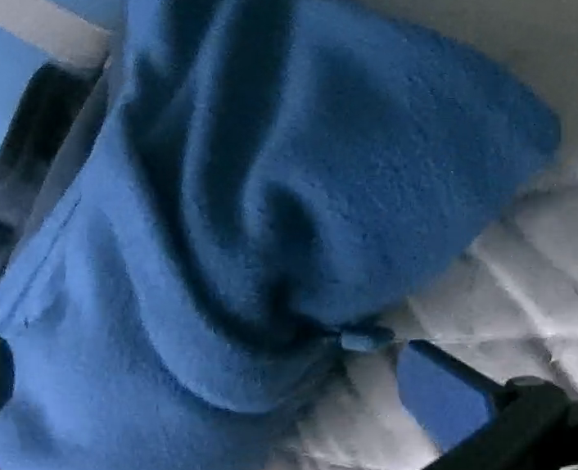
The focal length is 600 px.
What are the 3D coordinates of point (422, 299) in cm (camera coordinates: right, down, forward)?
(4.5, 2.2, 20.2)

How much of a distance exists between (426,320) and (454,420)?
9.7cm

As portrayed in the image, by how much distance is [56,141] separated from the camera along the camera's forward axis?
0.399m

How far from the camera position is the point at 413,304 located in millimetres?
204

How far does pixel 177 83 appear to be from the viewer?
0.708 feet

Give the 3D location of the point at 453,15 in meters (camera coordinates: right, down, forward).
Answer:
(0.068, -0.086, 0.227)

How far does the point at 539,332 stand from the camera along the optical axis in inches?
6.64

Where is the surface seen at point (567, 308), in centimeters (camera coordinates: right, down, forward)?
(8.2, 2.2, 16.4)

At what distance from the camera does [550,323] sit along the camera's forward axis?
167 millimetres

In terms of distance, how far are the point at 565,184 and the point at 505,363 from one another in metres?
0.057

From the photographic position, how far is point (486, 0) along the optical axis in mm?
214

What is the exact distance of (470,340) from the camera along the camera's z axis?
0.186 meters

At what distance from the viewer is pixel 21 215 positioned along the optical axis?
15.26 inches

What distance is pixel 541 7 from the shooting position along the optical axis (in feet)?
0.637
